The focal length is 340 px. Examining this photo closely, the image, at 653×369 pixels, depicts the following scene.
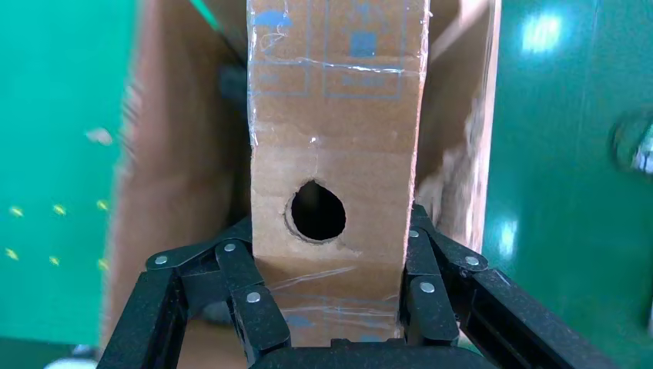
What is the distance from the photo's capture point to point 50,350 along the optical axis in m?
0.528

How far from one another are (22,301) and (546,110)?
33.18 inches

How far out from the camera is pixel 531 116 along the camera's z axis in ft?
1.581

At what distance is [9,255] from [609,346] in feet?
3.096

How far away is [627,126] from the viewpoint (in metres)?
0.484

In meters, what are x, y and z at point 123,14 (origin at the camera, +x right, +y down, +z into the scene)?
(-0.288, -0.243, 0.466)

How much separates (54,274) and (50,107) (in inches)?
9.97

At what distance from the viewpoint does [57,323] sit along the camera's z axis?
52.3cm

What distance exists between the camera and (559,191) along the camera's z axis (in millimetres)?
496

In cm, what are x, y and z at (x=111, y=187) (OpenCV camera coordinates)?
(-32.4, 0.0, 49.7)

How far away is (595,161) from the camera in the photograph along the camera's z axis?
0.491 m

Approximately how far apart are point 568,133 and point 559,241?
6.41 inches

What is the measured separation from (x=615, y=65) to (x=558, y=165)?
158 millimetres

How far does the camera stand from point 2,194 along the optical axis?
19.57 inches

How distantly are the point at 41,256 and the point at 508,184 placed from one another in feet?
2.344

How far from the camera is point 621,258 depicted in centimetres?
50.9

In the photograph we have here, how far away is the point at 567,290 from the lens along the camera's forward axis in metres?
0.514

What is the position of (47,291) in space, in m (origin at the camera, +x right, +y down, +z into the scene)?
(-0.437, 0.161, 0.517)
